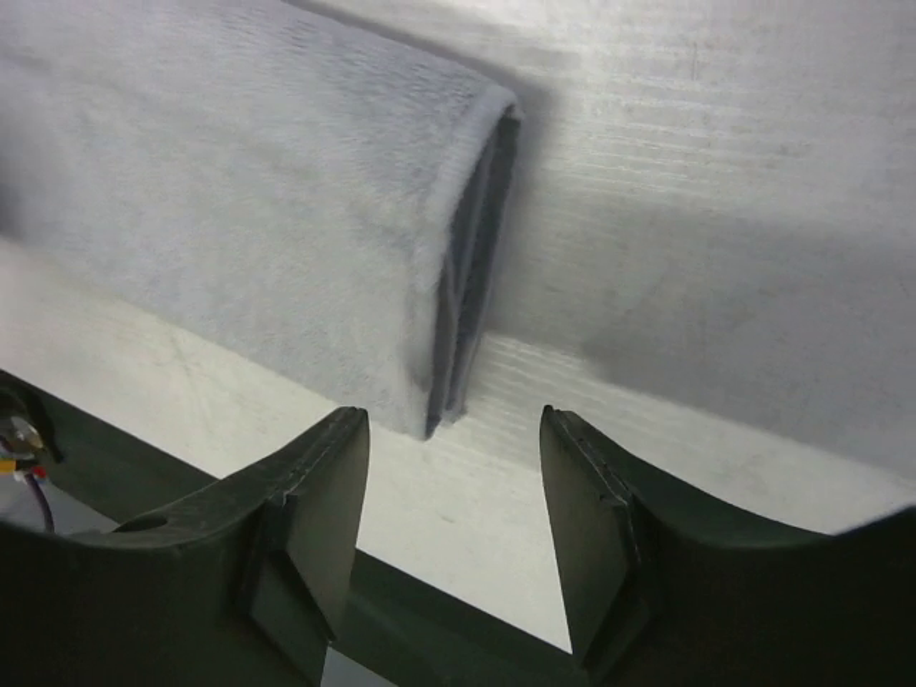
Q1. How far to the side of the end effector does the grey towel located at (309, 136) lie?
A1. In the left-right direction, the grey towel located at (309, 136) is displaced from the claw by 1.3 inches left.

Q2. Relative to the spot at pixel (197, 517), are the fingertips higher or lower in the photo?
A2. The fingertips are higher in the photo.

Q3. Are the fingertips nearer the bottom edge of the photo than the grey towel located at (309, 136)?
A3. Yes.

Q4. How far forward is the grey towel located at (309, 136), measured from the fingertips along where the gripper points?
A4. The forward offset of the grey towel located at (309, 136) from the gripper's fingertips along the gripper's axis is 2.0 inches.

